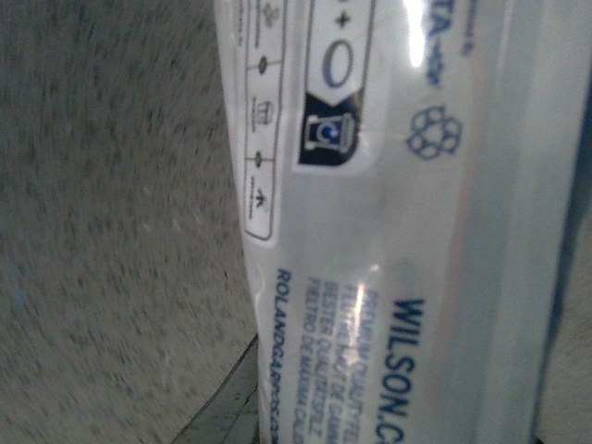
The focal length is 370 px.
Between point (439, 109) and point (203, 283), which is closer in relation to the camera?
point (439, 109)

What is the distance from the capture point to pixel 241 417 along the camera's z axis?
0.202 ft

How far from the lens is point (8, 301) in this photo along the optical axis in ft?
0.474

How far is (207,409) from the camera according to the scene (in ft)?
0.209

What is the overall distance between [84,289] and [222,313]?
60 millimetres

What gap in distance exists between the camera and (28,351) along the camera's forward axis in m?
0.150

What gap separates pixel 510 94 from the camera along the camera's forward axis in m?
0.047

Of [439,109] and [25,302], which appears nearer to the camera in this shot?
[439,109]

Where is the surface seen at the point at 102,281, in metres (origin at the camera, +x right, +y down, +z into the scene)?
(-0.082, 0.023, 0.155)

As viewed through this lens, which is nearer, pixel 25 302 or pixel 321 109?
pixel 321 109

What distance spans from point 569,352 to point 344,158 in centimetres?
29.8

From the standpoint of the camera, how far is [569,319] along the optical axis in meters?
0.262

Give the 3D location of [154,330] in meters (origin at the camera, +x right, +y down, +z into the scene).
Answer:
(-0.064, 0.047, 0.166)

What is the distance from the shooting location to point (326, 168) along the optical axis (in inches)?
2.12

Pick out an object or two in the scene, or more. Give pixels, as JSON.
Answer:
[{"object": "white label", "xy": [398, 230]}]

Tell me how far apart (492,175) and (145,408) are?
0.176 m

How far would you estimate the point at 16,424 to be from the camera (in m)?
0.151

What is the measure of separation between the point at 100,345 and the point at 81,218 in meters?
0.056
